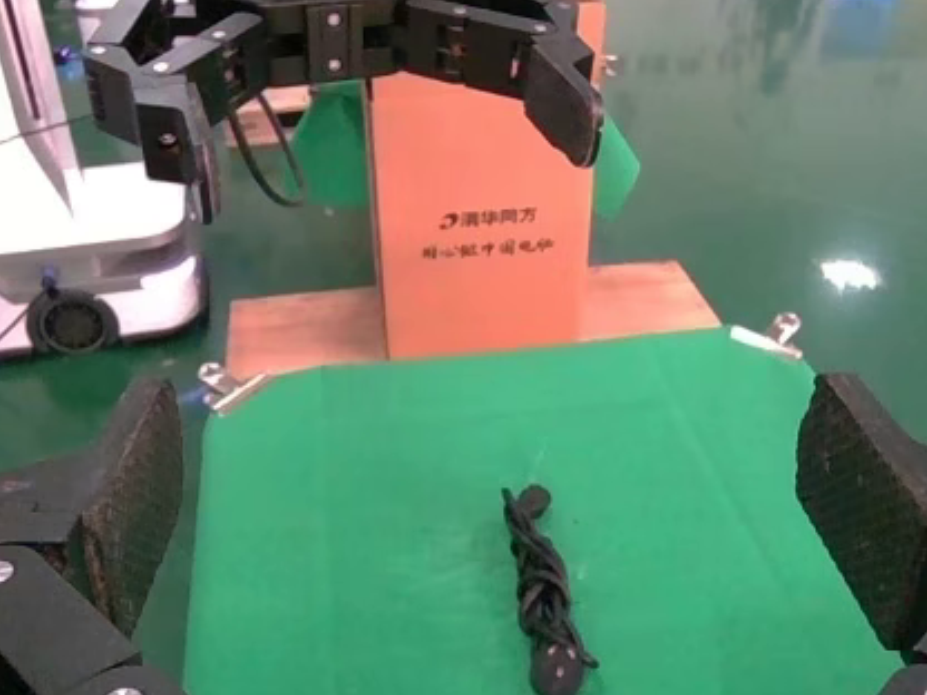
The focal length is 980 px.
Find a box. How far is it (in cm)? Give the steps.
Pixel: (484, 197)
Opposite edges: (375, 216), (591, 216)
Size in the image = 591 - 375 = 216 px
Physical size ≈ 21.4 cm
Depth = focal length · physical size / size in the image = 980 · 21.4 / 216 = 97.1 cm
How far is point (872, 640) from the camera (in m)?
0.68
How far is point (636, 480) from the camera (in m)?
0.83
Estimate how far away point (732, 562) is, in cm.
74.9
